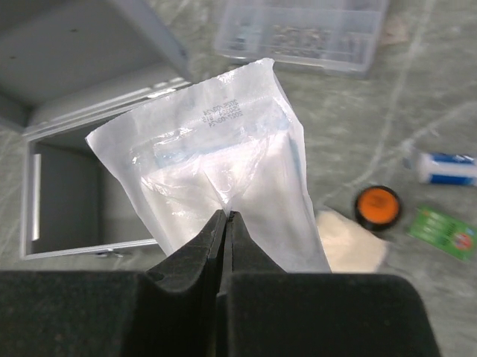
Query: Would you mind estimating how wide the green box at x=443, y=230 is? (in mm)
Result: 33 mm
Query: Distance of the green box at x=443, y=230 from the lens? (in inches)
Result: 12.6 in
